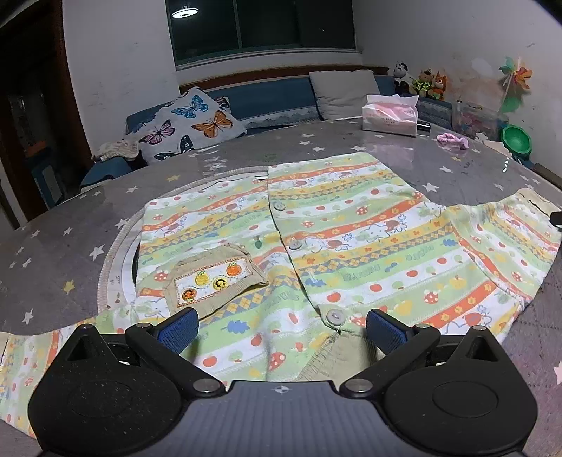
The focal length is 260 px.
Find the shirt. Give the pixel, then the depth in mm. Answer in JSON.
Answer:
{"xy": [351, 225], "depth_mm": 253}

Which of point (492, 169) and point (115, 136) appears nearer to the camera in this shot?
point (492, 169)

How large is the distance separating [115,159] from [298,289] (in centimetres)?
133.2

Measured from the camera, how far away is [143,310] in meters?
0.180

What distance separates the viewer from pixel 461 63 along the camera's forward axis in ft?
4.344

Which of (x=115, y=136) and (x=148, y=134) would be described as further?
(x=115, y=136)

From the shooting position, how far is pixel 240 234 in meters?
0.260

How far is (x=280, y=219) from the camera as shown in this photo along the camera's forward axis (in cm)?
26.9

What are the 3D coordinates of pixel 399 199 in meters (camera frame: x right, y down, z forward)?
(0.128, -0.053, 0.266)

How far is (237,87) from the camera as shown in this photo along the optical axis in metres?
1.561

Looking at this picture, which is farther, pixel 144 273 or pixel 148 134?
pixel 148 134

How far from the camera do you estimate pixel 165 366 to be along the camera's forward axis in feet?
0.221

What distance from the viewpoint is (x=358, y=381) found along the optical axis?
61 millimetres

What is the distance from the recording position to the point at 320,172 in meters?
0.350

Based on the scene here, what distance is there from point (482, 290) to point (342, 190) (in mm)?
198

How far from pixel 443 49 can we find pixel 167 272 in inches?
99.48

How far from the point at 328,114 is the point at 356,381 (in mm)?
2032

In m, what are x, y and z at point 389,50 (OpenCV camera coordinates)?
(1.082, -2.013, 1.935)
